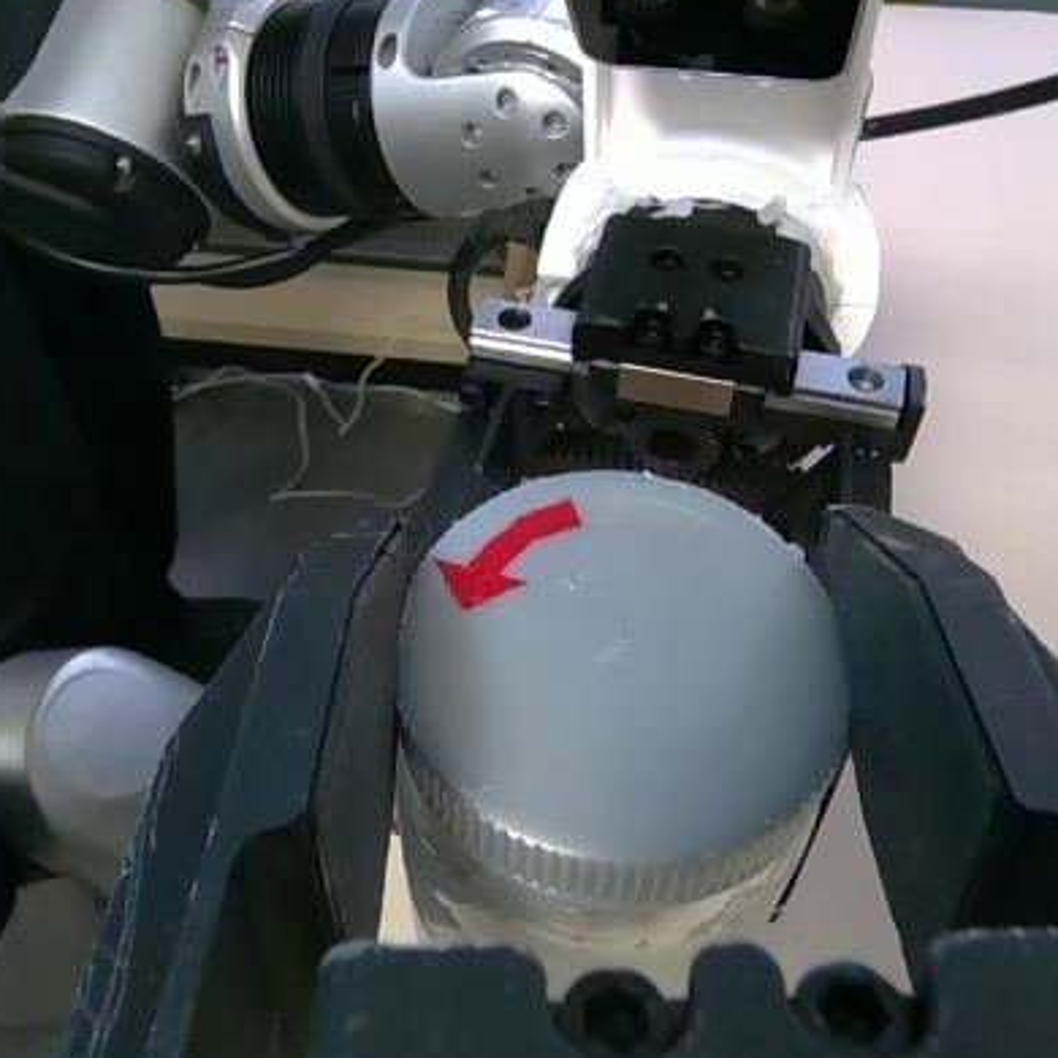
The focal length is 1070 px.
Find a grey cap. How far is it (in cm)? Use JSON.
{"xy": [622, 690], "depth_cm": 11.8}
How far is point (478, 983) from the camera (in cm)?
6.1
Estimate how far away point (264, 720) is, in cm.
8.6
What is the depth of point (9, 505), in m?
0.858
